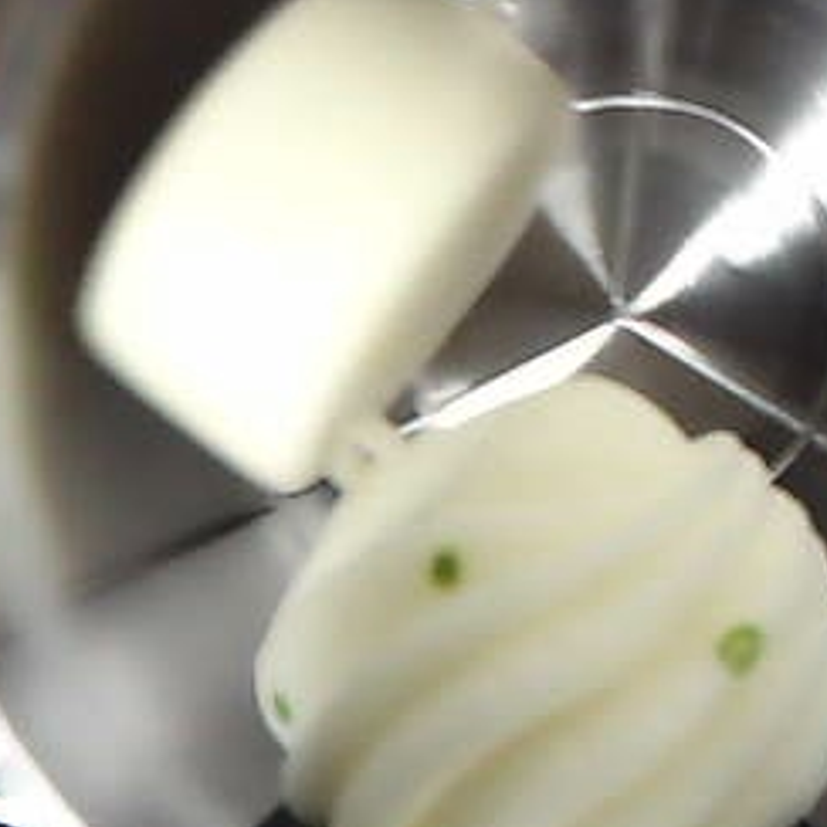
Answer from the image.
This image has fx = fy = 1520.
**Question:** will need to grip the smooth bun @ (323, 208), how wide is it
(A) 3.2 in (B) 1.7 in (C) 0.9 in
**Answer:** B

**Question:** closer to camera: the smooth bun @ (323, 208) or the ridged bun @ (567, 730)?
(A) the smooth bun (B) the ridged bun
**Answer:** B

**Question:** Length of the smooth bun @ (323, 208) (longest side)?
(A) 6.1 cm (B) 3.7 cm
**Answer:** A

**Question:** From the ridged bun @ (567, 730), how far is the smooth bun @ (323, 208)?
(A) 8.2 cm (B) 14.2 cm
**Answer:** A

